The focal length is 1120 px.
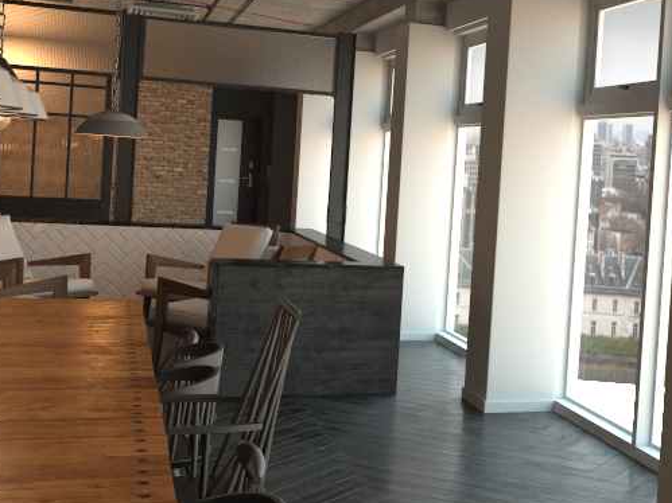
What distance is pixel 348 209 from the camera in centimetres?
1228

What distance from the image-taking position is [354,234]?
1232 cm

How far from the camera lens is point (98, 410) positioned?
10.2 feet

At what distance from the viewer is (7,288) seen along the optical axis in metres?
7.54

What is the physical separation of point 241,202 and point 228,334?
1156 cm

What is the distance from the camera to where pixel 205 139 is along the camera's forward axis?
15916 mm

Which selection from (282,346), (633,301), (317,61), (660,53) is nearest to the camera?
(282,346)

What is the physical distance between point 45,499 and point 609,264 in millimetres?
4590

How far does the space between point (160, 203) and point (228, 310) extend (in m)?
8.98

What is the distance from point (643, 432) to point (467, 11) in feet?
14.0

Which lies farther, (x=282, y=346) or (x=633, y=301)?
(x=633, y=301)

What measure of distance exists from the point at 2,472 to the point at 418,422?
4207 mm

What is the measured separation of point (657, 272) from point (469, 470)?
1.40 m

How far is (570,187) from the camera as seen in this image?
6.86 meters

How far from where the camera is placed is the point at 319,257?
29.6ft

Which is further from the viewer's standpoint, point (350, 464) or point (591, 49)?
point (591, 49)

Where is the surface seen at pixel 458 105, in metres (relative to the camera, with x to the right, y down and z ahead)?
(1.04, -1.25, 9.55)

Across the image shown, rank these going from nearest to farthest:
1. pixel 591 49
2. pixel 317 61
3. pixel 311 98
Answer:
pixel 591 49 < pixel 317 61 < pixel 311 98

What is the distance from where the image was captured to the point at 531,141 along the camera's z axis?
6.75m

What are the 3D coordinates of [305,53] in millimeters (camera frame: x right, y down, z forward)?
(-271, -1951, 11274)

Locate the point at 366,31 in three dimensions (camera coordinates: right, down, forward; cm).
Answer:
(35, -234, 1206)

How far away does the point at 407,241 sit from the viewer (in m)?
9.54

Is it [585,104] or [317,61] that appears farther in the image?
[317,61]
